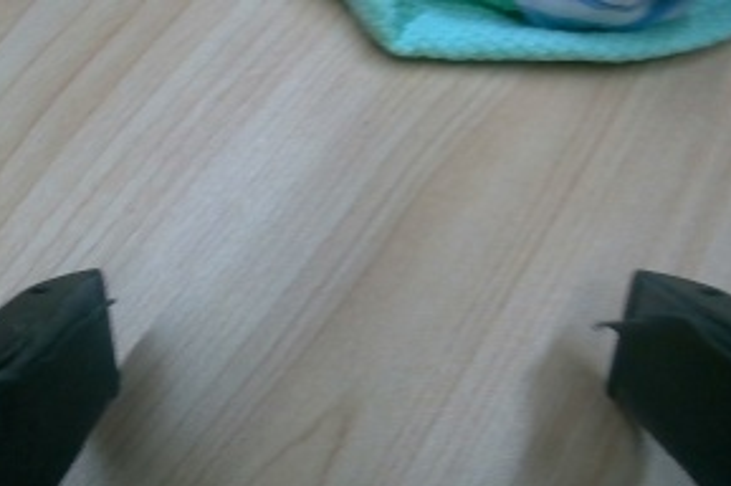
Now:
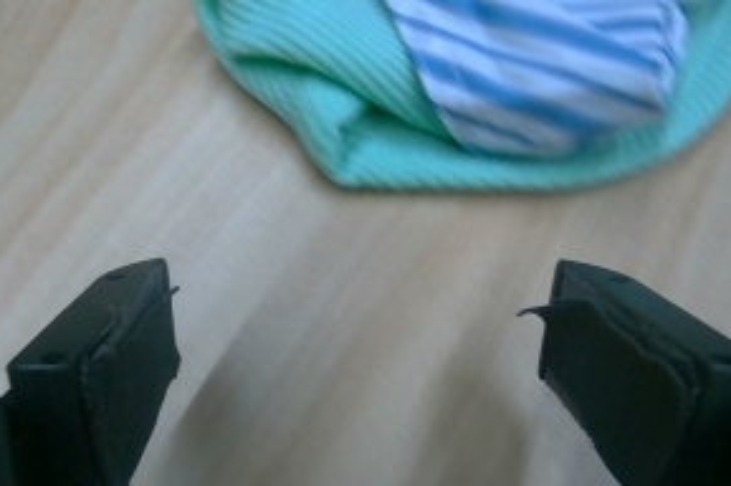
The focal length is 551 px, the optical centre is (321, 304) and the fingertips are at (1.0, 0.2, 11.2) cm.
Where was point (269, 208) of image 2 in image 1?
[318, 77]
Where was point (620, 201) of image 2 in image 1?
[692, 77]
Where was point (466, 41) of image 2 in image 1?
out of view
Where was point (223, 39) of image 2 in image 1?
out of view
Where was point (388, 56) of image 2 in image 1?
out of view
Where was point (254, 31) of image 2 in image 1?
out of view
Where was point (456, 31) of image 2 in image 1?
out of view
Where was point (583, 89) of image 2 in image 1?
out of view
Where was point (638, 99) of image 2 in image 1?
out of view
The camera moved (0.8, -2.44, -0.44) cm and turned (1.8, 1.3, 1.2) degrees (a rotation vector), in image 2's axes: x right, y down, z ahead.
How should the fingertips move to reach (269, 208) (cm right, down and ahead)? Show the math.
Same point in image 1: (318, 77)
Lens distortion: small
Corrected for the turn = (318, 77) rotated by (-1.8, -1.3, -1.2) degrees = (301, 97)
Parallax in y = 97 - 208 = -111 px
Pixels from centre = 97 - 304 = -207 px
Depth = (focal length * move down - pixels from centre * move ahead) / parallax = (551 * (-2.44) - (-207) * (-0.44)) / (-111) = (-1344.44 - 91.08) / (-111) = -1435.52 / (-111) = 12.9 cm
Right of the camera = (x - centre x) * depth / focal length = (269 - 321) * 12.9 / 551 = -1.2 cm
Down from the camera = (y - centre y) * depth / focal length = (208 - 304) * 12.9 / 551 = -2.2 cm
From the fingertips = (right, down, depth) - fingertips = (-1.2, -2.2, 12.9) - (1.0, 0.2, 11.2) = (-2.2, -2.4, 1.7) cm
Between the fingers? no
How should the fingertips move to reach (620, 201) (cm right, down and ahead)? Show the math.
Same point in image 1: (692, 77)
Lens distortion: small
Corrected for the turn = (692, 77) rotated by (-1.8, -1.3, -1.2) degrees = (665, 93)
Parallax in y = 93 - 201 = -108 px
Pixels from centre = 93 - 304 = -211 px
Depth = (focal length * move down - pixels from centre * move ahead) / parallax = (551 * (-2.44) - (-211) * (-0.44)) / (-108) = (-1344.44 - 92.84) / (-108) = -1437.28 / (-108) = 13.3 cm
Right of the camera = (x - centre x) * depth / focal length = (620 - 321) * 13.3 / 551 = 7.2 cm
Down from the camera = (y - centre y) * depth / focal length = (201 - 304) * 13.3 / 551 = -2.5 cm
From the fingertips = (right, down, depth) - fingertips = (7.2, -2.5, 13.3) - (1.0, 0.2, 11.2) = (6.2, -2.7, 2.1) cm
Between the fingers? no
